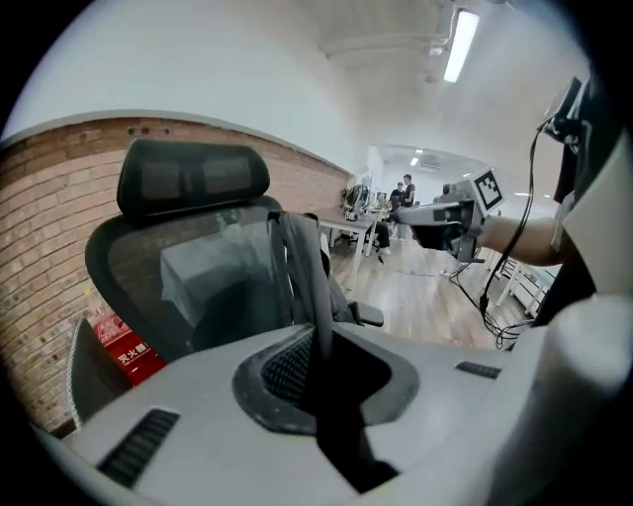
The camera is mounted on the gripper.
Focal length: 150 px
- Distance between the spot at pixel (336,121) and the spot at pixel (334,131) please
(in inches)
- About 6.5 in.
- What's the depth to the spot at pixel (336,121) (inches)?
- About 59.9 in.
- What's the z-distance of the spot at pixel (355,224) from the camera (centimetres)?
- About 138.7 cm.
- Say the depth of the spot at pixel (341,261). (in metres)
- About 2.240 m.
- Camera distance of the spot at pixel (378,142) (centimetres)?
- About 228.9 cm.
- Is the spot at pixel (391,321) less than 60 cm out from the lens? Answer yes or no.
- No.
